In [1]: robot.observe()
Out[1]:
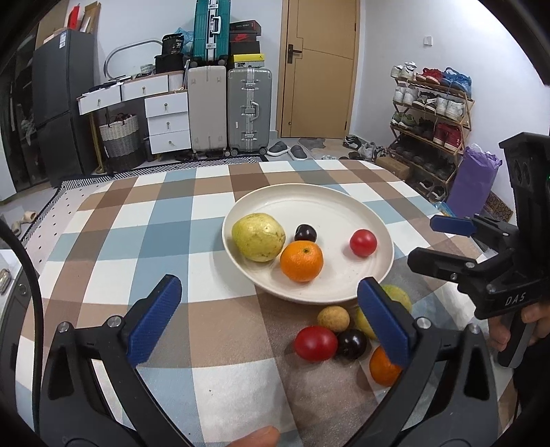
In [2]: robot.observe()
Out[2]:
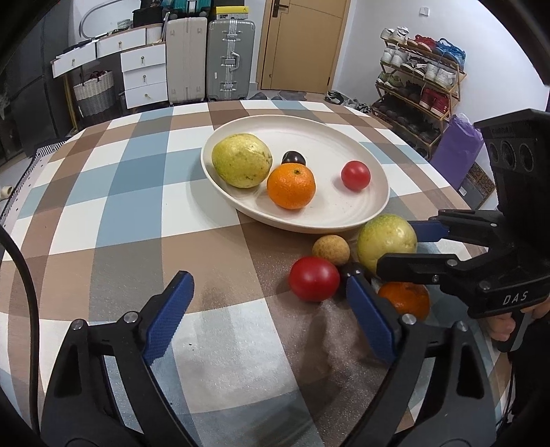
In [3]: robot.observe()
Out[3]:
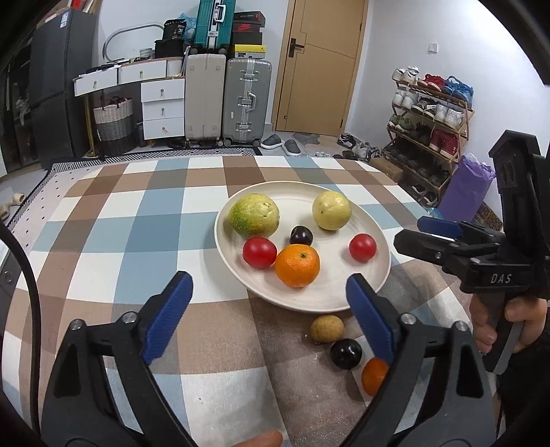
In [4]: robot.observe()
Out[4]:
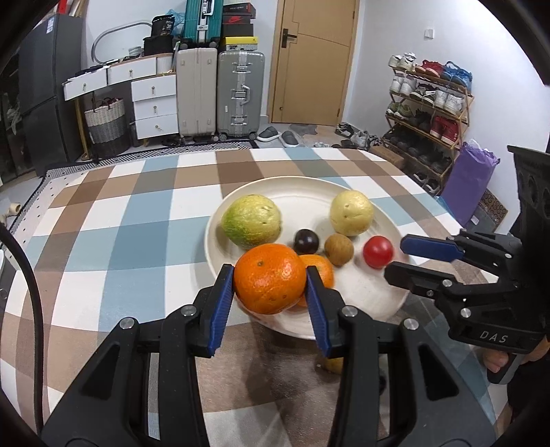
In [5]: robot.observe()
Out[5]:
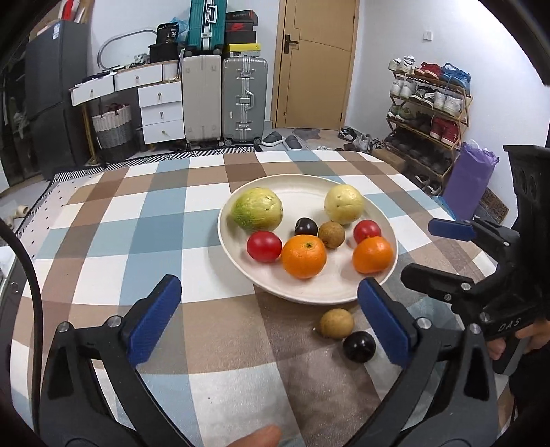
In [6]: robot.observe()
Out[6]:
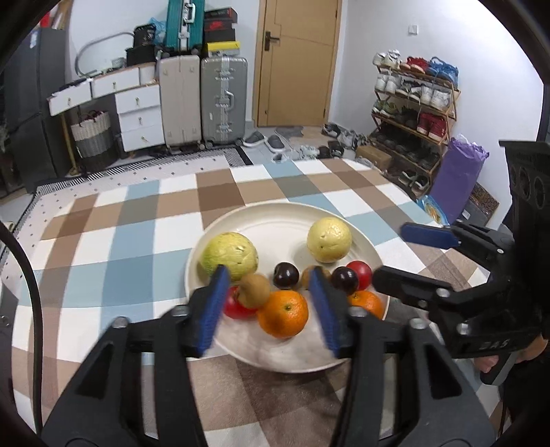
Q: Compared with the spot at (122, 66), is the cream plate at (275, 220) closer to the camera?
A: Yes
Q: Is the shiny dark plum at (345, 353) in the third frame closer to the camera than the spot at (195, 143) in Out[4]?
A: Yes
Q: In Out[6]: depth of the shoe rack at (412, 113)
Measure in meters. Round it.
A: 1.16
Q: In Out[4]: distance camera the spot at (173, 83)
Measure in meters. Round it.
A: 1.18
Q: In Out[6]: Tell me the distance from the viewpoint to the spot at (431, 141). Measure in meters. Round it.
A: 1.02
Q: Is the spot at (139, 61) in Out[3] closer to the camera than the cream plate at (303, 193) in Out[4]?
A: No
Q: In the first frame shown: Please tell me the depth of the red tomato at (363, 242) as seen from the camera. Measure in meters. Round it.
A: 0.22
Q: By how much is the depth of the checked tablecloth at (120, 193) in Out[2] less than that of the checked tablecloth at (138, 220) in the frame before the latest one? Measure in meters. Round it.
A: 0.06
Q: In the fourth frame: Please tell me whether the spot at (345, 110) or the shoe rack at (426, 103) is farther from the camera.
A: spot at (345, 110)
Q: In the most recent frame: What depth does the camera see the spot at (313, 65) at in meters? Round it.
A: 1.84
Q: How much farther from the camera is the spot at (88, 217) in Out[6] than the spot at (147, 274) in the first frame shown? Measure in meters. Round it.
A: 0.05
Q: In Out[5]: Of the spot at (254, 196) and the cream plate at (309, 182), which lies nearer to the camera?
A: spot at (254, 196)
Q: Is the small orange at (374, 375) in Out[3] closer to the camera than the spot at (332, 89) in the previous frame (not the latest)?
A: Yes
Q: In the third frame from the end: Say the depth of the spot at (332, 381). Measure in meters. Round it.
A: 0.11
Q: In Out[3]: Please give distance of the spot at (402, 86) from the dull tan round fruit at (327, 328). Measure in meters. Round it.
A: 1.91
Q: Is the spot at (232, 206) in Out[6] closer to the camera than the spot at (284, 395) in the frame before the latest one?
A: No
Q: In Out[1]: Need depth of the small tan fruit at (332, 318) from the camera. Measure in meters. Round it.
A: 0.15
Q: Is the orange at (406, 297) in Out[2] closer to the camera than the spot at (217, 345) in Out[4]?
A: No
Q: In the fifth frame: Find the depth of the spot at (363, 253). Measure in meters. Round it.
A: 0.18
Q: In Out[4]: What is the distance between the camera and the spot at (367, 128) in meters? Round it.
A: 1.96
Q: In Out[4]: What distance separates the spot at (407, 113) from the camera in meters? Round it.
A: 1.23
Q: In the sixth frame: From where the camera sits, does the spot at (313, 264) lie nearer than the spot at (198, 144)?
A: Yes
